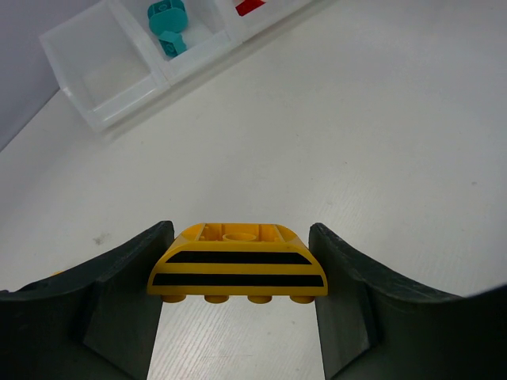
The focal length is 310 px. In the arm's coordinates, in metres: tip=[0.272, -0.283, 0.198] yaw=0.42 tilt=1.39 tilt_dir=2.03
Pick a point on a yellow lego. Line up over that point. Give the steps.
Yellow lego: pixel (215, 260)
Where the gripper would land: (238, 230)
Gap right in the image ≈ 0.001 m
Gap up in the image ≈ -0.027 m
Image right, in the arm's axes = (cos(yaw), sin(yaw)) = (cos(0.42), sin(0.42)) = (0.913, 0.408)
Image up, in the arm's axes = (-sin(yaw), cos(yaw)) = (-0.408, 0.913)
Move = gap right × image right + gap up × image up = 0.001 × (0.913, 0.408) + (-0.027) × (-0.408, 0.913) = (0.012, -0.024) m
New position = tip + move = (0.272, -0.283) + (0.012, -0.024) = (0.284, -0.307) m
Distance to move = √(0.012² + (-0.024)²) = 0.027 m
Lined up already (within 0.02 m)? 0.027 ≥ 0.02, so no
